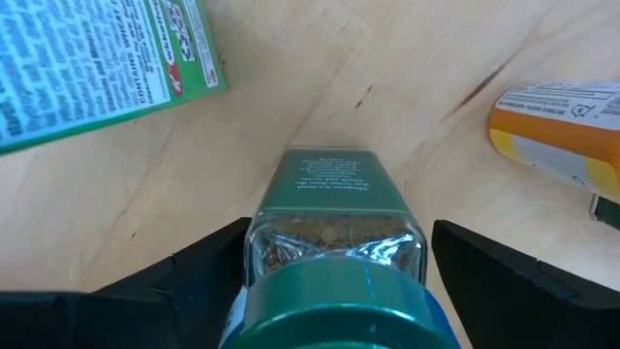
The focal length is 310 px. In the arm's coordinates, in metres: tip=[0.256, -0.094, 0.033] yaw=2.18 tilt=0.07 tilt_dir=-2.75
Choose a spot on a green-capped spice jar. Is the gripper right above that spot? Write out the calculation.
Green-capped spice jar: pixel (334, 241)
Where the gripper would land: (332, 190)
Error right in the picture ≈ -0.006 m
Error up in the picture ≈ 0.015 m (measured in the arm's xy plane; from this camera angle, the point appears below the landing spot)
Picture right, in the arm's axes = (cos(yaw), sin(yaw)) = (cos(2.18), sin(2.18)) = (-0.572, 0.820)
Picture up, in the arm's axes = (-sin(yaw), cos(yaw)) = (-0.820, -0.572)
Move = error right · picture right + error up · picture up = -0.006 · (-0.572, 0.820) + 0.015 · (-0.820, -0.572) = (-0.009, -0.013) m
Goal = tip + move = (0.256, -0.094) + (-0.009, -0.013) = (0.247, -0.107) m
Distance to move = √((-0.009)² + (-0.013)²) = 0.016 m
Lined up (within 0.02 m)? 0.016 < 0.02, so yes
